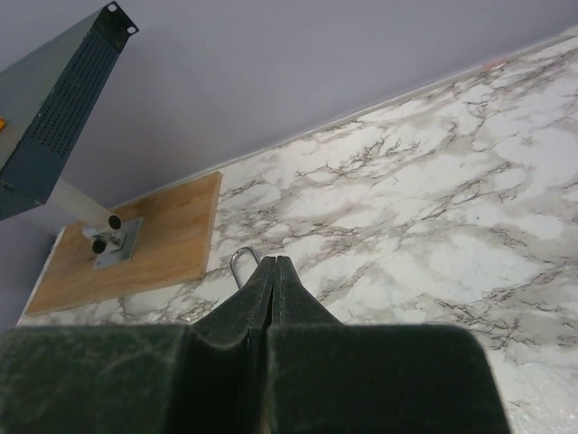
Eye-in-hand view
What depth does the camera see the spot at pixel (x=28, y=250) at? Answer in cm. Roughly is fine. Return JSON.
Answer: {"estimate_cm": 84}
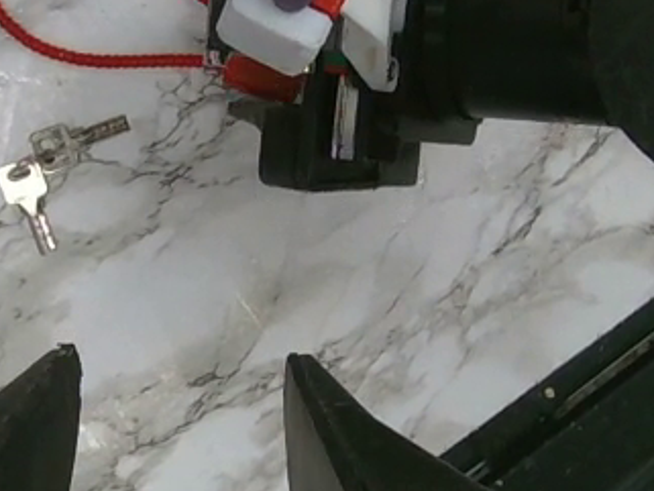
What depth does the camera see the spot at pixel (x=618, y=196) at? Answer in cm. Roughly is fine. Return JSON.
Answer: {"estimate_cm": 39}
